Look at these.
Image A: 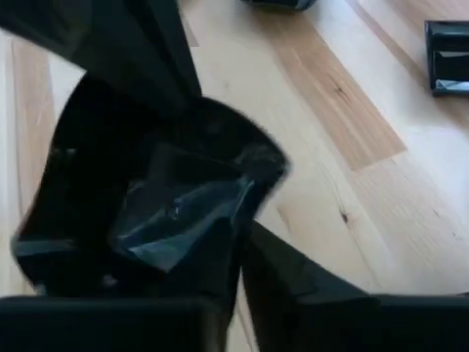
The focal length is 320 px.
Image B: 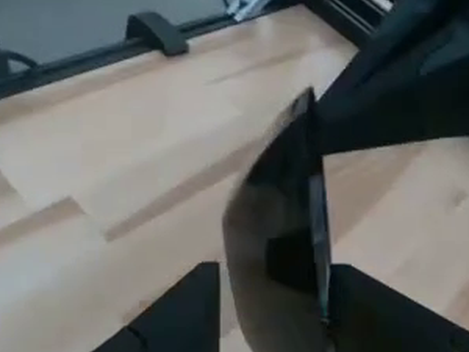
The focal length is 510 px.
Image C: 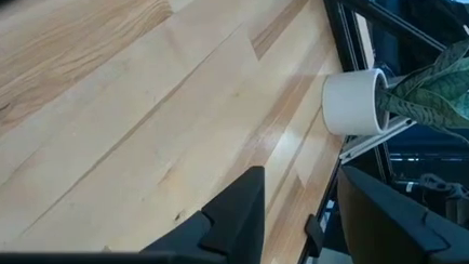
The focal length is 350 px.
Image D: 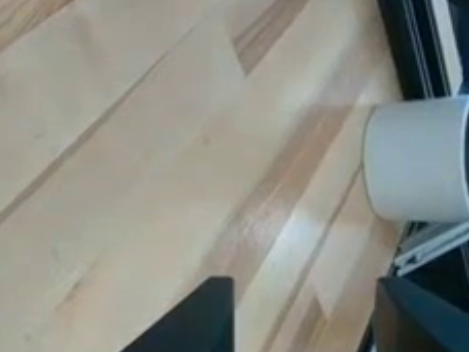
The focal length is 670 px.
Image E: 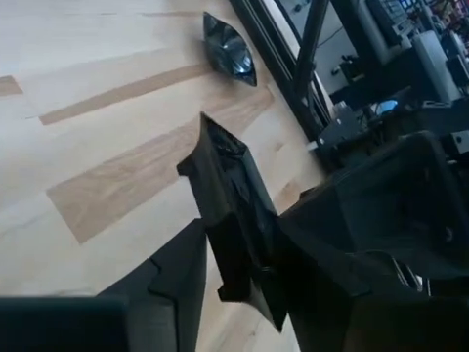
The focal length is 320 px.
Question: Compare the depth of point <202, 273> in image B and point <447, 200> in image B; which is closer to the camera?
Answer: Point <202, 273> in image B.

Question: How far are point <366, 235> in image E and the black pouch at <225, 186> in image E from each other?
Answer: ~2.8 inches.

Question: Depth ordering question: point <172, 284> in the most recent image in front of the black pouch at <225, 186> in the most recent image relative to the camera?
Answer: Yes.

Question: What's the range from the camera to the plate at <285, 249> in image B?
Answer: ~4.1 inches.

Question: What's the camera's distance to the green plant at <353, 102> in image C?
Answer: ~18.5 inches.

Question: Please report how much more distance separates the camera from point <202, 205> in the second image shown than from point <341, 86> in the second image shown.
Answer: ~7.6 inches.

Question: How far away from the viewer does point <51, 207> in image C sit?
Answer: ~7.9 inches.

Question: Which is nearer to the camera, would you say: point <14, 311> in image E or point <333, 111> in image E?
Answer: Point <14, 311> in image E.

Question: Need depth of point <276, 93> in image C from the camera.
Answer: ~15.4 inches.

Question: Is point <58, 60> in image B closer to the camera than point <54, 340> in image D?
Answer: No.

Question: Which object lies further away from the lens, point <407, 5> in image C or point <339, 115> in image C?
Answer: Point <407, 5> in image C.

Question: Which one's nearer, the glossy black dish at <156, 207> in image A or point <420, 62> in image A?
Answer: The glossy black dish at <156, 207> in image A.

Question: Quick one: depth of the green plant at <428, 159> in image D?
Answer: ~18.9 inches.

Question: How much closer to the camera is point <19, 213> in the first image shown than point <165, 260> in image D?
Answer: 3.8 inches.

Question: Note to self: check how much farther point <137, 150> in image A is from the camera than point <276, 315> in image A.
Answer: ~1.1 inches.

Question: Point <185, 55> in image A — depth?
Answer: ~3.8 inches.

